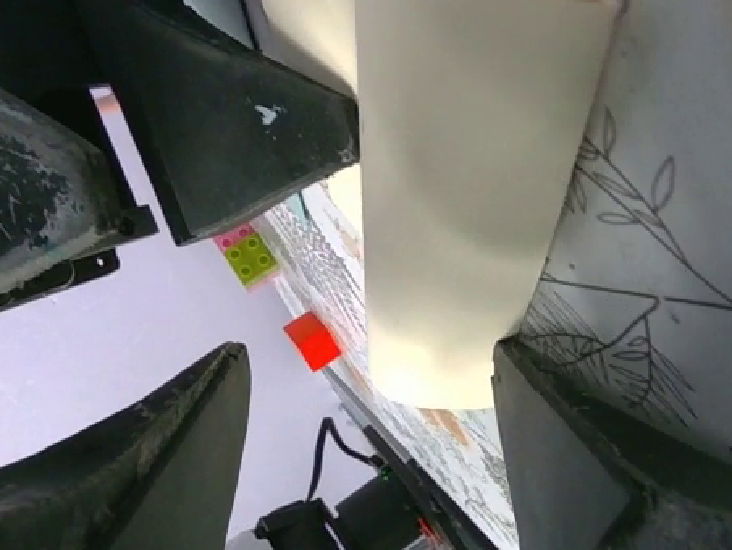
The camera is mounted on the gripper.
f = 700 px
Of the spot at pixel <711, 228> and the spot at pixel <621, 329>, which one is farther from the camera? The spot at pixel <621, 329>
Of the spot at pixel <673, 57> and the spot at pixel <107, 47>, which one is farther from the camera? The spot at pixel <107, 47>
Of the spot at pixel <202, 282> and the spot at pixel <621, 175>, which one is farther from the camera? The spot at pixel <202, 282>
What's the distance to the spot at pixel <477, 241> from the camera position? ~11 cm
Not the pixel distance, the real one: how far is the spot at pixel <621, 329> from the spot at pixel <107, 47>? ~15 cm
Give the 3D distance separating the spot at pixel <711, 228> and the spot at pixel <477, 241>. ~4 cm
